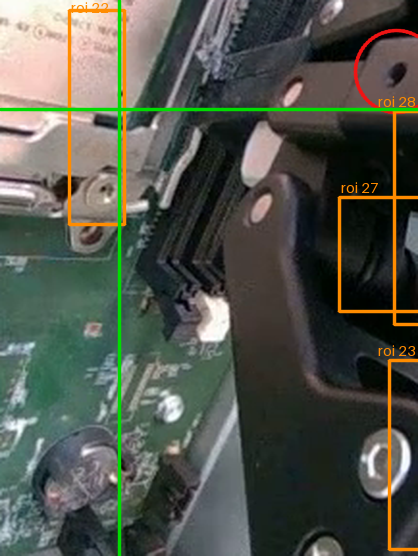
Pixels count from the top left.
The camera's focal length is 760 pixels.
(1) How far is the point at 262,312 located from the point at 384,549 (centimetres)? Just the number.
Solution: 3.7
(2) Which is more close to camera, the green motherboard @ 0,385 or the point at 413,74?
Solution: point at 413,74
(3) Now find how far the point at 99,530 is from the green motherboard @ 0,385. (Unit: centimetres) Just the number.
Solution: 5.9
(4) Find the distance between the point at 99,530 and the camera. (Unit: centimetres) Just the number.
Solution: 21.1
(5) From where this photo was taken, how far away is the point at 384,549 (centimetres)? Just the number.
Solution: 7.2
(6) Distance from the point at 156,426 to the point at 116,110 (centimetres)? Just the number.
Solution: 10.6
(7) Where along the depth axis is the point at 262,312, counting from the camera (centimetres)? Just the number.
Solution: 10.2
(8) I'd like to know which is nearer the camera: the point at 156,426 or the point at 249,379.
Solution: point at 249,379
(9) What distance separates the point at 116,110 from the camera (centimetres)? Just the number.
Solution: 13.8
